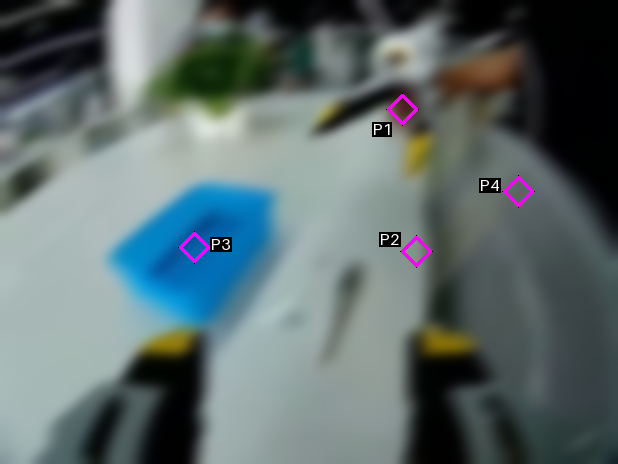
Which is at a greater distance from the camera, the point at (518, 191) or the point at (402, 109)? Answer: the point at (402, 109)
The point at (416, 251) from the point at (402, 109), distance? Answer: 19.1 centimeters
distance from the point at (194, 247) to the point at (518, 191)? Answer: 38.3 centimeters
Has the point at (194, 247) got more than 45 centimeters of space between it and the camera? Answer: no
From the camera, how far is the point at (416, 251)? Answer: 28.7 centimeters
